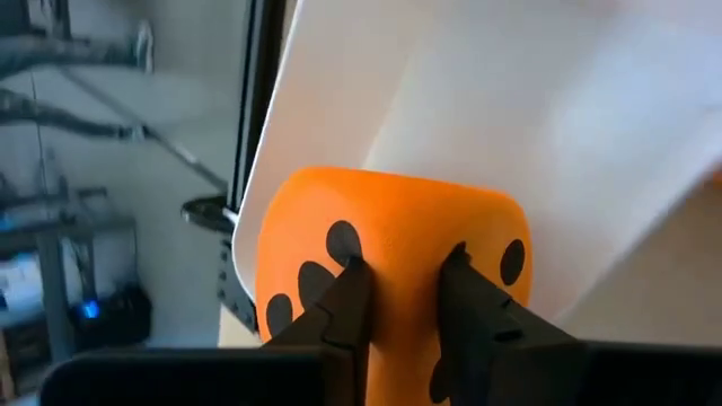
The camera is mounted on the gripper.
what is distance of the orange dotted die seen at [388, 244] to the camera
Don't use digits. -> Nine centimetres.
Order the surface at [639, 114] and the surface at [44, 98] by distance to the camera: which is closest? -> The surface at [639, 114].
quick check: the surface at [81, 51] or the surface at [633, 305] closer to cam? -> The surface at [633, 305].
